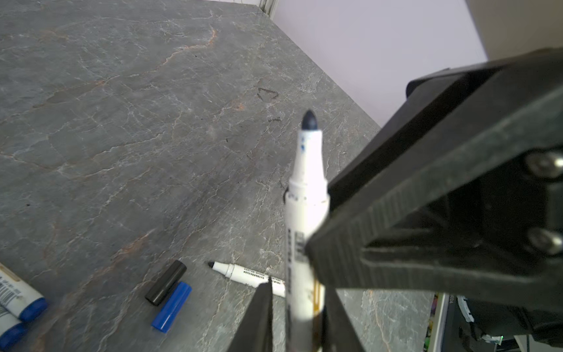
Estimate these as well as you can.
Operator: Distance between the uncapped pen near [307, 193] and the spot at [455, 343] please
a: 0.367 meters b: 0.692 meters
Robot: a
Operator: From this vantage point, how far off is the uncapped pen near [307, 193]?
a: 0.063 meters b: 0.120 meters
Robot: a
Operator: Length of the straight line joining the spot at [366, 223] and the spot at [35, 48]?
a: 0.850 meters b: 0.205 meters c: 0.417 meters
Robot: c
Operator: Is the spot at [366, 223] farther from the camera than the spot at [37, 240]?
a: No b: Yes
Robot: a
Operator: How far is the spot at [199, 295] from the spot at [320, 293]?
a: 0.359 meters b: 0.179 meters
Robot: b
